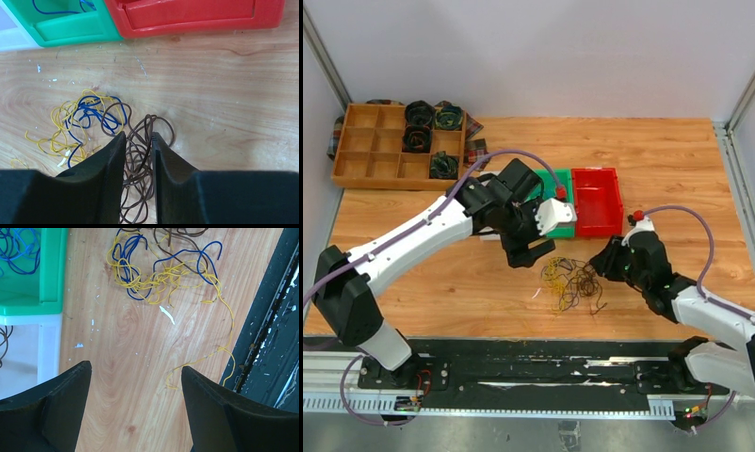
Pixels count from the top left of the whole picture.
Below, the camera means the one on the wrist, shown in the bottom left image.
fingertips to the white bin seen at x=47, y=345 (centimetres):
16
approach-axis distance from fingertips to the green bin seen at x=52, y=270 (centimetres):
13
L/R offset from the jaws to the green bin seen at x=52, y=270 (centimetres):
10 to the left
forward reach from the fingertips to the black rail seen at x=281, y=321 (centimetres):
13
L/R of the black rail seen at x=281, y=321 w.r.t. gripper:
right
